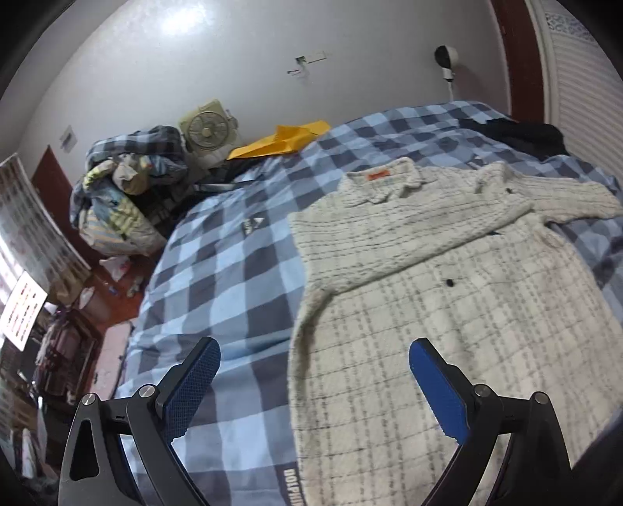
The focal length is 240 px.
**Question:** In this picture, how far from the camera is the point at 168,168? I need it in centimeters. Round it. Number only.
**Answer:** 123

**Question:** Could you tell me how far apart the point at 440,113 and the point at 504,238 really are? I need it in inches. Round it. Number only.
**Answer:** 31

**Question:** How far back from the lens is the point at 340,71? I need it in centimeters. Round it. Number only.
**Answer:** 149

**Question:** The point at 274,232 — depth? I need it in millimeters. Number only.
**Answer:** 525

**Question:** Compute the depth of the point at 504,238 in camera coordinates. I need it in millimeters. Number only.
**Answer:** 306

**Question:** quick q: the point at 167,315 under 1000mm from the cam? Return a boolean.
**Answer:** True

